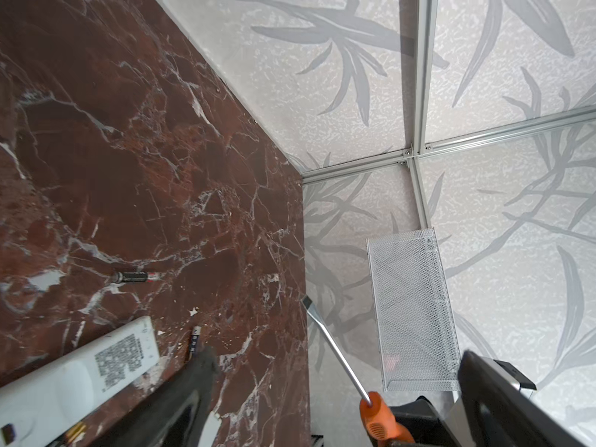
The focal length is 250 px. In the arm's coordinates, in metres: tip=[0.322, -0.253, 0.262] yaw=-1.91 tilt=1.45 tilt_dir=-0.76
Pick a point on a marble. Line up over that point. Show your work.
Marble: pixel (133, 173)
Where the gripper would land: left of the picture
Error right in the picture ≈ 0.022 m
Error up in the picture ≈ 0.203 m
Picture right, in the arm's axes = (cos(yaw), sin(yaw)) = (cos(-1.91), sin(-1.91)) = (-0.333, -0.943)
Picture up, in the arm's axes = (-sin(yaw), cos(yaw)) = (0.943, -0.333)
Move = error right × picture right + error up × picture up = 0.022 × (-0.333, -0.943) + 0.203 × (0.943, -0.333) = (0.184, -0.088) m
Goal = tip + move = (0.322, -0.253) + (0.184, -0.088) = (0.506, -0.341) m
Length of the move = √(0.184² + (-0.088)²) = 0.204 m
Lined up before the move (within 0.02 m)? 0.204 ≥ 0.02, so no
